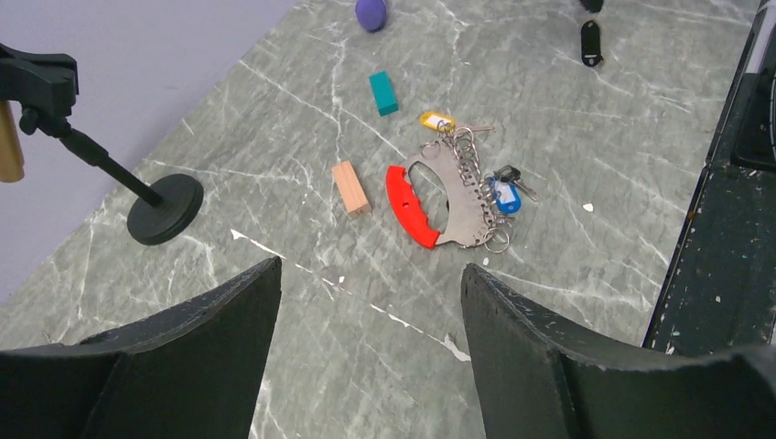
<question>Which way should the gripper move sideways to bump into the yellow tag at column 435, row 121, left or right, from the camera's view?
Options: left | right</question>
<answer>right</answer>
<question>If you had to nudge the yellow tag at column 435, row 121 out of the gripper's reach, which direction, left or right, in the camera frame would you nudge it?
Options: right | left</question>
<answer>right</answer>
